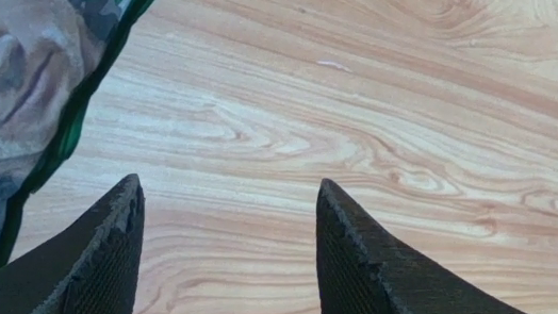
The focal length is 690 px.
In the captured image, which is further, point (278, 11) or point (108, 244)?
point (278, 11)

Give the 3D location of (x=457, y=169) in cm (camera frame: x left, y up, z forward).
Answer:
(-8.8, -0.6, 35.3)

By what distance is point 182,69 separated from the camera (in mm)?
265

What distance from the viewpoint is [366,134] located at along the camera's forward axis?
1.046 feet

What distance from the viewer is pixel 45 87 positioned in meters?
0.187

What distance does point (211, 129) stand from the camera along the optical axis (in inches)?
10.89

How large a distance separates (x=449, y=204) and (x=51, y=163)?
0.216 m

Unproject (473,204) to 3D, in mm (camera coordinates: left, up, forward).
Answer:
(-99, -24, 364)

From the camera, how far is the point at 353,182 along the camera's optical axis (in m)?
0.320

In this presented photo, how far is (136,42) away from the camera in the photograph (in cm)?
25.3

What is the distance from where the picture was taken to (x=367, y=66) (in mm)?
311

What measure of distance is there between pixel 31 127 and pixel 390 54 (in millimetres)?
179

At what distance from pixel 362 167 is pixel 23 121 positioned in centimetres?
17.4

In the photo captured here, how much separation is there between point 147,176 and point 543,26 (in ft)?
0.740

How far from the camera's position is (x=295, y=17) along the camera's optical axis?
0.287 meters

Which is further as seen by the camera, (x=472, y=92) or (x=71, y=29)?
(x=472, y=92)

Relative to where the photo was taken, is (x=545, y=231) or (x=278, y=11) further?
(x=545, y=231)

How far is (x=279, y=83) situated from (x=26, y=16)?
133mm

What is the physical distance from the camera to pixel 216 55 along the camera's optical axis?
27.1cm

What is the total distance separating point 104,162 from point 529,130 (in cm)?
23.1

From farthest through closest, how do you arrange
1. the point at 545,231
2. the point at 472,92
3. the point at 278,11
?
1. the point at 545,231
2. the point at 472,92
3. the point at 278,11

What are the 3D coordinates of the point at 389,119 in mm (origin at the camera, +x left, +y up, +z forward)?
(-50, 18, 324)

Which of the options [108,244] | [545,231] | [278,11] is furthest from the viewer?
[545,231]
